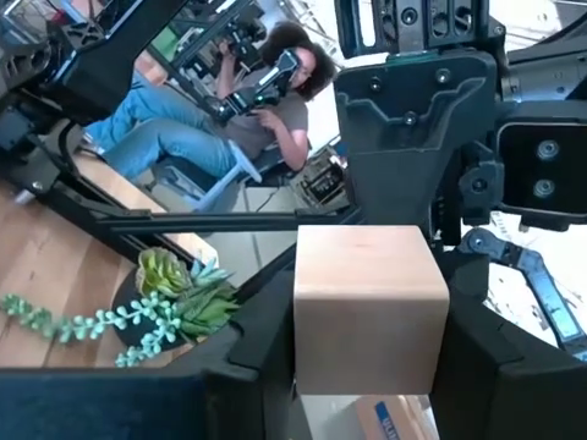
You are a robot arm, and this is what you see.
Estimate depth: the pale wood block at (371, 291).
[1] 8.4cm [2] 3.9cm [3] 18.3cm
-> [1] 8.4cm
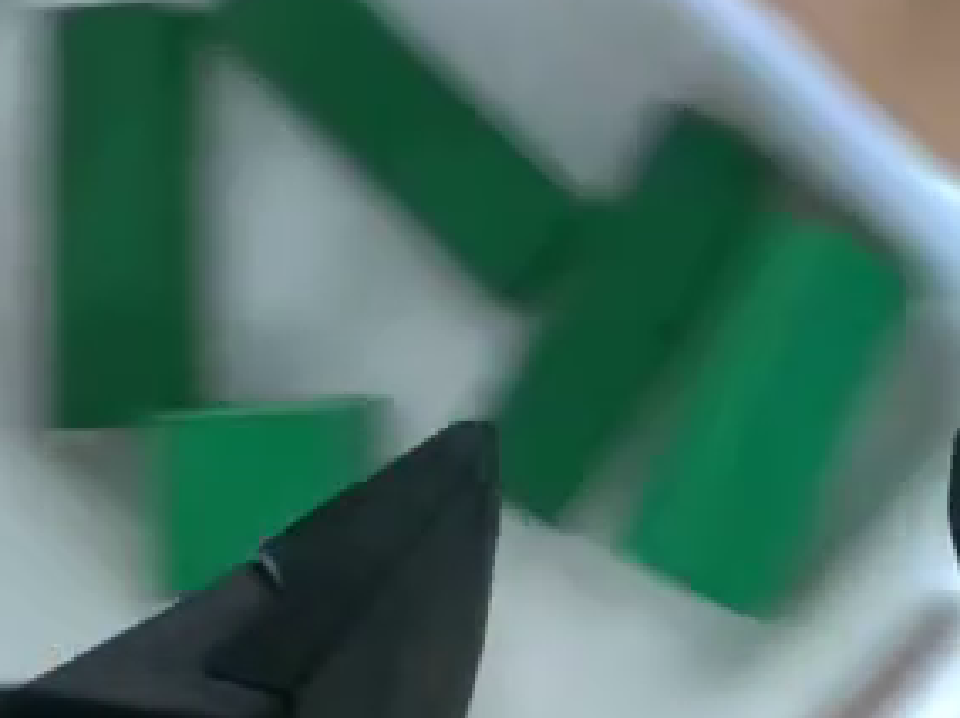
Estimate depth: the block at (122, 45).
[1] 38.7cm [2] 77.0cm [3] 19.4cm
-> [3] 19.4cm
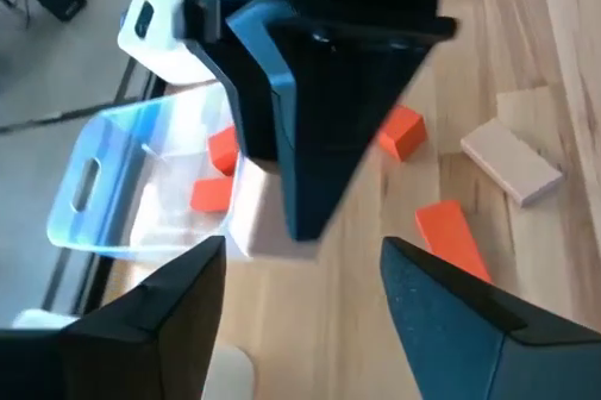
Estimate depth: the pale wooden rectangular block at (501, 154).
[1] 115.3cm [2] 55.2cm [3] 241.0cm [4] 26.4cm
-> [4] 26.4cm
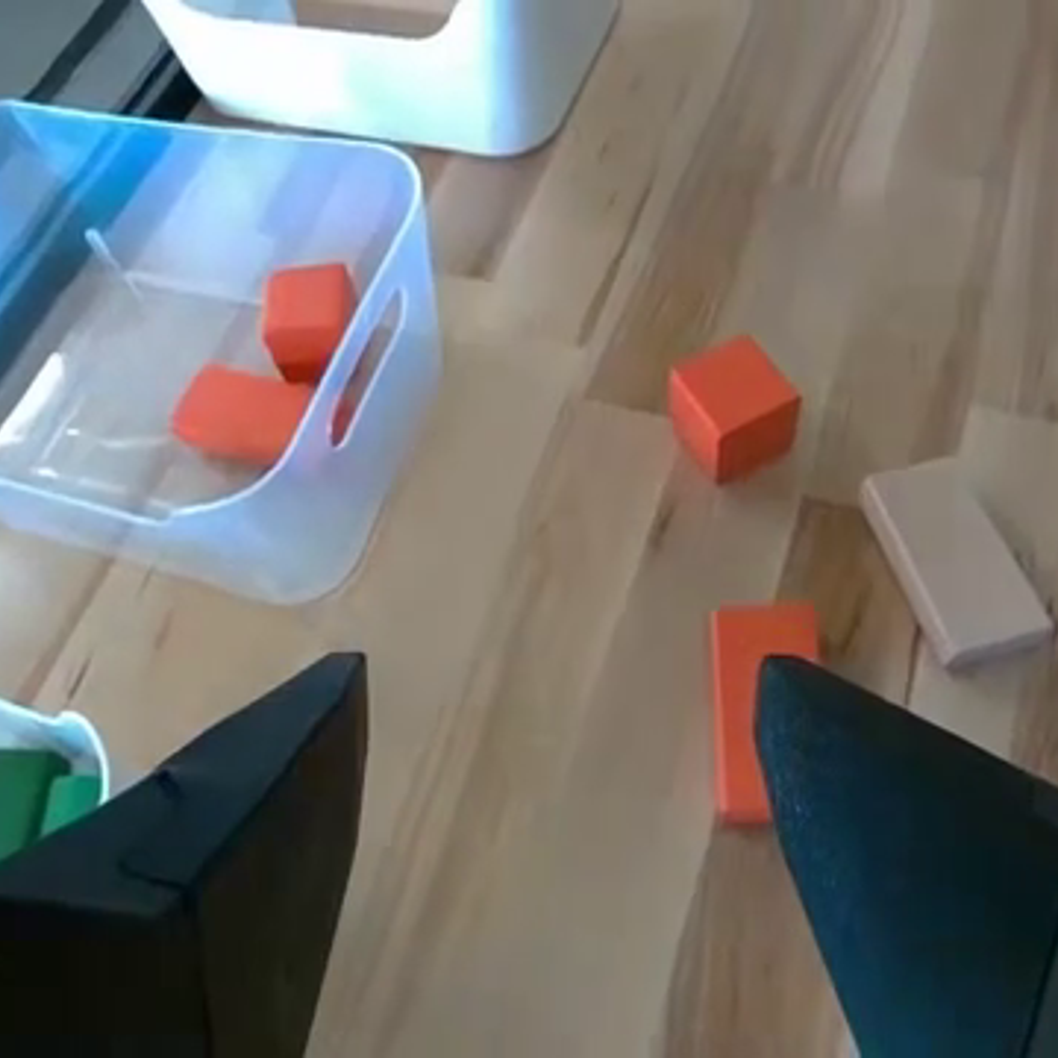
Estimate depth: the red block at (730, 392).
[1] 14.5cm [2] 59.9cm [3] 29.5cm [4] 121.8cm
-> [3] 29.5cm
